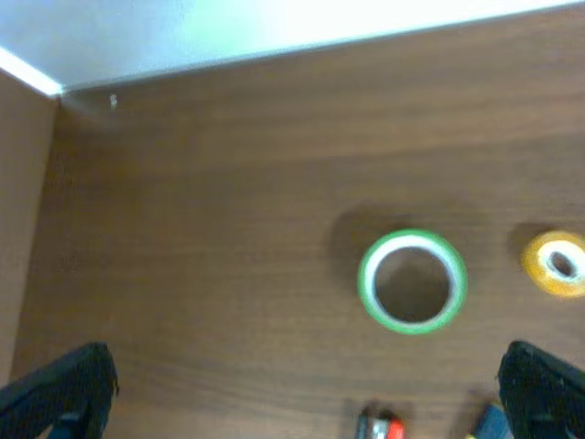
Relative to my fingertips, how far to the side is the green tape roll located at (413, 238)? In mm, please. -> The off-center distance of the green tape roll located at (413, 238) from the gripper centerline is 91mm to the right.
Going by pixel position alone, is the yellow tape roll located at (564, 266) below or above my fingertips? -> The yellow tape roll located at (564, 266) appears above the fingertips in the picture.
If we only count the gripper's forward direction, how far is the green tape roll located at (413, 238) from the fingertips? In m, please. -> The forward distance from the fingertips along the gripper's pointing direction to the green tape roll located at (413, 238) is 0.241m.
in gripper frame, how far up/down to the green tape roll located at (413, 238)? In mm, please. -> The TCP, moving up or down in the gripper frame to center on the green tape roll located at (413, 238), needs to go 98mm down.
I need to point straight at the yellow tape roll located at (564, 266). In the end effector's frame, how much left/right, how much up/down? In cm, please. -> To line the gripper up with the yellow tape roll located at (564, 266) in its own frame, it should move 22.9cm to the right and 12.2cm down.
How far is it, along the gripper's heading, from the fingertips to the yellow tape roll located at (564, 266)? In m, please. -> The along-axis distance from the fingertips to the yellow tape roll located at (564, 266) works out to 0.231m.
